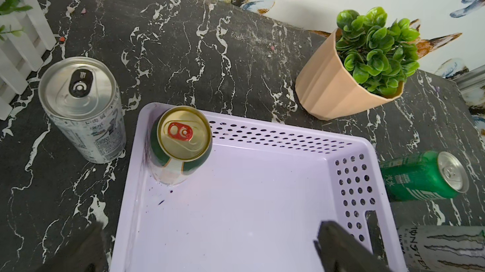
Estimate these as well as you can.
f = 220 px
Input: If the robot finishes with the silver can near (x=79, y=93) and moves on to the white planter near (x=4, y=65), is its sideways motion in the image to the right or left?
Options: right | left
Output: left
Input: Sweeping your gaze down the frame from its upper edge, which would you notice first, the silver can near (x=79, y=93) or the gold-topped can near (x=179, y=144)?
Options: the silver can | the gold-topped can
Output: the silver can
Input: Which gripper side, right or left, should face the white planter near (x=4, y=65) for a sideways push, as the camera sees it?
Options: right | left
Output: left
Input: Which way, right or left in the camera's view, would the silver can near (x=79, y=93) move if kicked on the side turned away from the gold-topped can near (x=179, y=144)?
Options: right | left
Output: right
